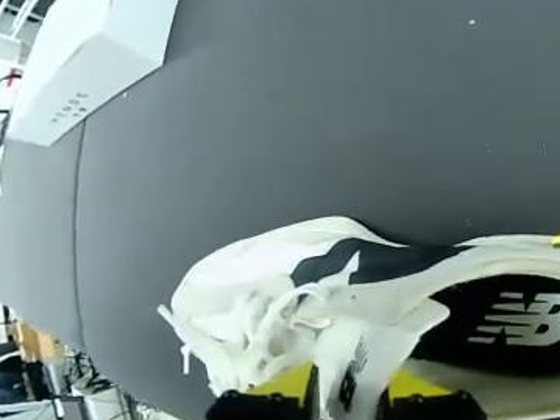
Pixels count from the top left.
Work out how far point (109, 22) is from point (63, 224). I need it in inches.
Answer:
12.8
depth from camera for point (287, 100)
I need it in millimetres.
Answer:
257
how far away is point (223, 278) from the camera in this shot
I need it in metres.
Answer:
0.204
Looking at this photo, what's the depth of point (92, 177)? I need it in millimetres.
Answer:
406
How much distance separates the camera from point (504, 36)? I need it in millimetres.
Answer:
175
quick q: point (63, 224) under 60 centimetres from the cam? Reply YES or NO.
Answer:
YES
